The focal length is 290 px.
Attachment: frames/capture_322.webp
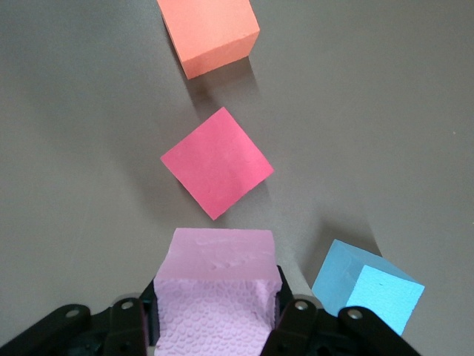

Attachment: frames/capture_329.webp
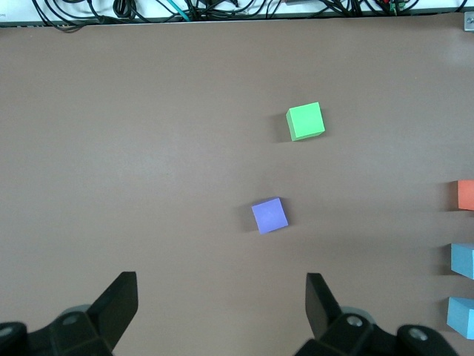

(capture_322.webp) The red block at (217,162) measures sixty millimetres across.
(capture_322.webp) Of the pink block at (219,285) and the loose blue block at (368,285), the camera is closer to the pink block.
